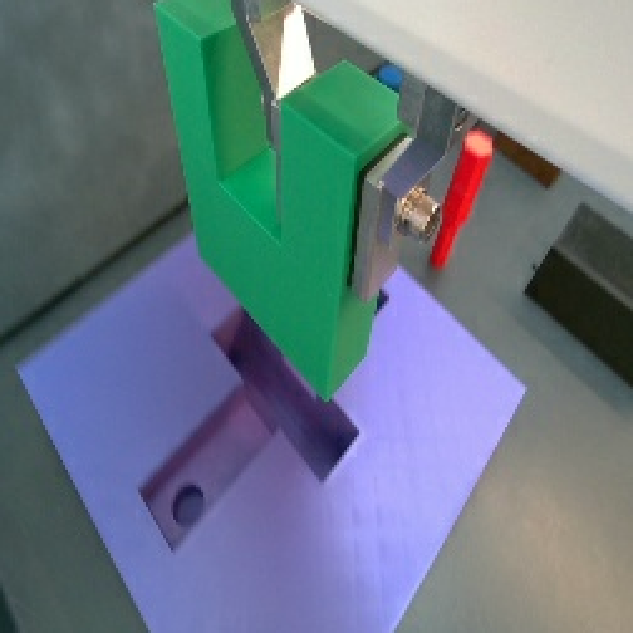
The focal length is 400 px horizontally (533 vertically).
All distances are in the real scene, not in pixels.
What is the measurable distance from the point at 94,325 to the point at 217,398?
0.093 meters

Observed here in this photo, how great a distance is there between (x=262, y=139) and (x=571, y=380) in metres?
0.301

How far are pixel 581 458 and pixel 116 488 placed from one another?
1.064ft

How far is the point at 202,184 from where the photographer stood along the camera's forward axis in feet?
0.598

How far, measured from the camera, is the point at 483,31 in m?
0.064

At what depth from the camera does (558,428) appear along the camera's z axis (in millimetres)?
311

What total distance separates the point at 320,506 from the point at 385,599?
48mm

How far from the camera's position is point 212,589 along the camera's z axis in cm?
19.4

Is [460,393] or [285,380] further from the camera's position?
[285,380]

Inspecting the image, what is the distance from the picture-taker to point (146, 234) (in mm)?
363

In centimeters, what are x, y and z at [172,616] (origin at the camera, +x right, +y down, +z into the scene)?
(-7.0, 10.9, 18.7)

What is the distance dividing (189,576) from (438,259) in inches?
11.20

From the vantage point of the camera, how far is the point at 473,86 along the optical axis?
6.9cm

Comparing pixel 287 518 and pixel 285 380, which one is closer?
pixel 287 518

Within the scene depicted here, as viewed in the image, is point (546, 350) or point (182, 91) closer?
point (182, 91)

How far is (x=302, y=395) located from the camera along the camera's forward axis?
27.8 centimetres

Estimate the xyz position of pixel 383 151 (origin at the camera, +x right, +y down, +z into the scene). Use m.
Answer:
(0.020, -0.038, 0.120)

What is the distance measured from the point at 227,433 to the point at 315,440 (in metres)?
0.061

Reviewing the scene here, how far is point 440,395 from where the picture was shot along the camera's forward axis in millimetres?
254

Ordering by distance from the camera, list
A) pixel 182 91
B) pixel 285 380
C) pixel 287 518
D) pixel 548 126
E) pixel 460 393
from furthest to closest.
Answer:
1. pixel 285 380
2. pixel 460 393
3. pixel 287 518
4. pixel 182 91
5. pixel 548 126

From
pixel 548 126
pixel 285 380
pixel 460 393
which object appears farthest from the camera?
pixel 285 380

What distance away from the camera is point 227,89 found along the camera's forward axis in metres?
0.154

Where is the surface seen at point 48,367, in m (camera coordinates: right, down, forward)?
(-0.166, 0.024, 0.238)
